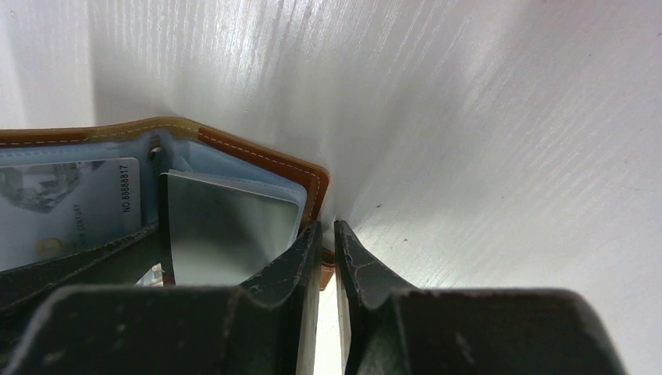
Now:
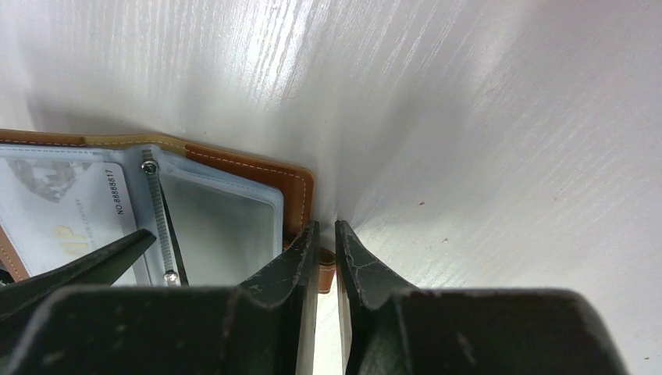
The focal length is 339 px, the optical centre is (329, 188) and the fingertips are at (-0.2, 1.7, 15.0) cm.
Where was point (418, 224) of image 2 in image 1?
[414, 221]
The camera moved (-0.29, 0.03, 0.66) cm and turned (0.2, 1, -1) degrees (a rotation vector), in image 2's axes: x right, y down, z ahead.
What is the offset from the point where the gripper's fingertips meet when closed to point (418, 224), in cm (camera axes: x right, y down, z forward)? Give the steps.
In image 1: (414, 221)
Lens distortion: small
Corrected for the turn = (414, 221) rotated by (-0.2, -1, 1) degrees = (407, 223)
Shift in x = 407 - 418 = -11 px
Pixels from centre = 407 - 329 = 78 px
Depth = (focal length · move right - pixels from centre · move ahead) / shift = (339 · (-0.29) - 78 · 0.66) / (-11) = (-98.31 - 51.48) / (-11) = -149.79 / (-11) = 13.6 cm
Right of the camera = (x - centre x) · depth / focal length = (418 - 329) · 13.6 / 339 = 3.6 cm
Down from the camera = (y - centre y) · depth / focal length = (224 - 188) · 13.6 / 339 = 1.4 cm
From the fingertips = (right, down, depth) - fingertips = (3.6, 1.4, 13.6) - (-0.2, 1.7, 15.0) = (3.8, -0.3, -1.4) cm
Between the fingers? maybe
